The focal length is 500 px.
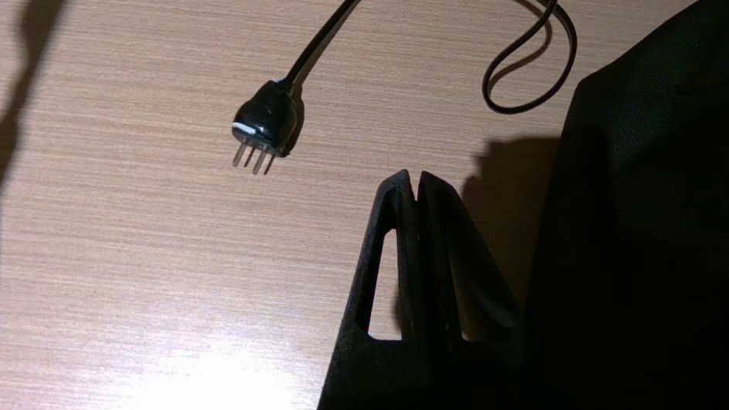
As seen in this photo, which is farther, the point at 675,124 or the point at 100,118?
the point at 100,118

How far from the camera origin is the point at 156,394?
259mm

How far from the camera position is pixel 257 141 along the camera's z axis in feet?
0.886

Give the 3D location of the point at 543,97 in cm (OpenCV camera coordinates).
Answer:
(10.6, -6.4, 29.4)

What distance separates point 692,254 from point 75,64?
1.082 feet

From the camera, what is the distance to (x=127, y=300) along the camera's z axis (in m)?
0.269

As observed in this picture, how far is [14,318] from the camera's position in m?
0.268

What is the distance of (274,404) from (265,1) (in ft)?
0.766

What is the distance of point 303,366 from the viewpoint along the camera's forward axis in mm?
262

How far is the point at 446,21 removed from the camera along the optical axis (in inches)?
12.01

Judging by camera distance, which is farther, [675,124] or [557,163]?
[557,163]

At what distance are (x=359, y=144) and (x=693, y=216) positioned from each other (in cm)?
16.9

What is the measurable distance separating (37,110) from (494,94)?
0.879 ft

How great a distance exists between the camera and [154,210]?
0.919 ft

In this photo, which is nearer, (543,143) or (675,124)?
(675,124)

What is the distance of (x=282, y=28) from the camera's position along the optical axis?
0.305 m

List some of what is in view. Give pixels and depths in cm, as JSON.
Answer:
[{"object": "black three-pin plug", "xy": [266, 126], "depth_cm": 26.7}]

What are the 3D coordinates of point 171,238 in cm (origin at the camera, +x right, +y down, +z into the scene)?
(-10.6, 1.8, 27.7)
